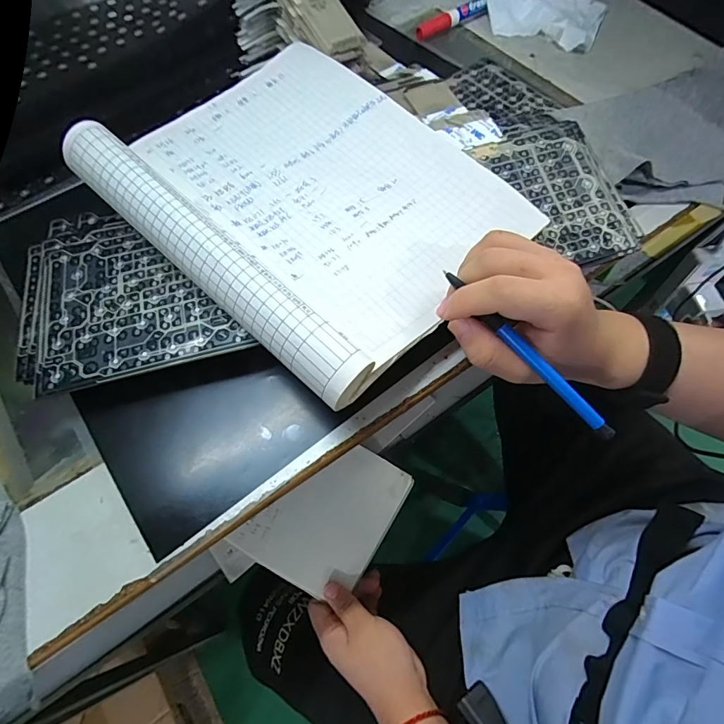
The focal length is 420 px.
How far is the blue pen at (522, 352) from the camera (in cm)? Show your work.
Edges: (445, 274), (612, 434)
Actual size across the line of sight ≈ 14.1 cm
Size in the image = √((612 − 445)² + (434 − 274)²) = 231 px
Depth = focal length × actual size / size in the image = 420 × 14.1 / 231 = 25.6 cm
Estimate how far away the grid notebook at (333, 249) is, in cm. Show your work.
Edges: (81, 121), (368, 387)
Actual size across the line of sight ≈ 29.2 cm
Size in the image = √((368 − 81)² + (387 − 121)²) = 391 px
Depth = focal length × actual size / size in the image = 420 × 29.2 / 391 = 31.4 cm
